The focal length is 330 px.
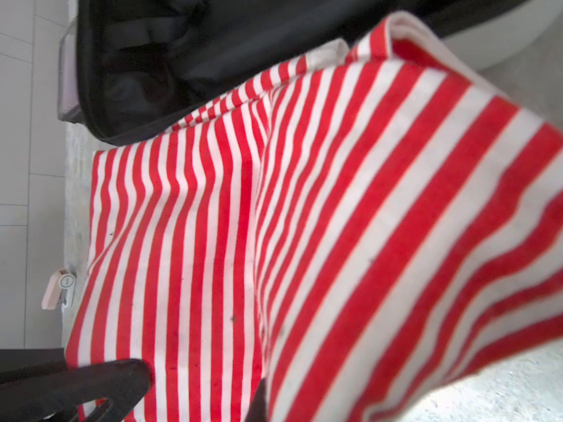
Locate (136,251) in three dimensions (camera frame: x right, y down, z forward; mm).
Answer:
(-67, 17, 153)

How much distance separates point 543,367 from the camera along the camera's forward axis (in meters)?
0.20

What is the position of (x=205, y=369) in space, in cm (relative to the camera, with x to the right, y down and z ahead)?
(-3.1, 6.0, 13.6)

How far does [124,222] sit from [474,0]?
18.1 centimetres

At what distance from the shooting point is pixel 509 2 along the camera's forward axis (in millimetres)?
129

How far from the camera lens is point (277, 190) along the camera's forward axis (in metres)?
0.10

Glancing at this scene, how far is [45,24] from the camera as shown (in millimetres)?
718

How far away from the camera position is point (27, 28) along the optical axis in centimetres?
69.4

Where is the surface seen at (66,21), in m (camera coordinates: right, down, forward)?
(-0.484, -0.402, 0.747)

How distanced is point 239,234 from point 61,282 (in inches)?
23.73

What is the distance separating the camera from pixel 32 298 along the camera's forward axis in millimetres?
675

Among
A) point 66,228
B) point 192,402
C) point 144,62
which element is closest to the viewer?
point 192,402

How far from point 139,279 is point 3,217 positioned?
0.69 meters

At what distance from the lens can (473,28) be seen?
0.14 m

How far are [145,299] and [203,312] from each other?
0.03 meters

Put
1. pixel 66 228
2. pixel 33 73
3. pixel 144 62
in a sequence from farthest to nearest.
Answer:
pixel 33 73 → pixel 66 228 → pixel 144 62

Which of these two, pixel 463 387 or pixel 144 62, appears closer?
pixel 463 387

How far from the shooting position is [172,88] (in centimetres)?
34.5

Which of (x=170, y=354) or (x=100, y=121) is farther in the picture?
(x=100, y=121)

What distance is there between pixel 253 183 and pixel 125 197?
7.6 centimetres

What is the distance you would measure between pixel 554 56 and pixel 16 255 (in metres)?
0.84

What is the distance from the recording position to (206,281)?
141 millimetres

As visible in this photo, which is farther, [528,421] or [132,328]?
[528,421]
